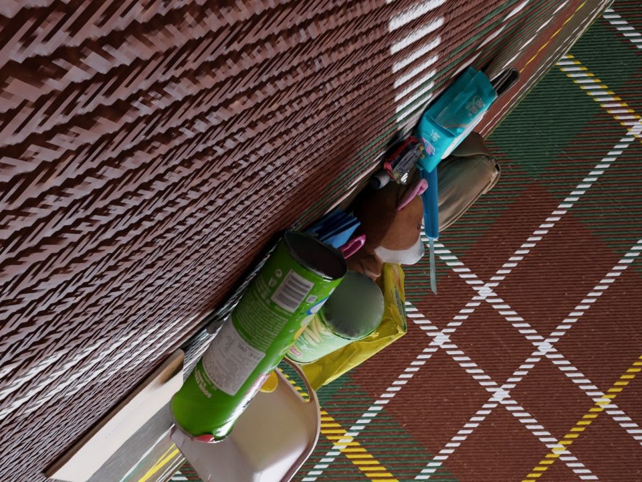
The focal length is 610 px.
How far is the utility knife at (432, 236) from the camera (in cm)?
82.1
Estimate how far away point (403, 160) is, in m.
0.694
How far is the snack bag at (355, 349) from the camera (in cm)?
91.3
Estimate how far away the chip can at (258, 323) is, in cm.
59.7
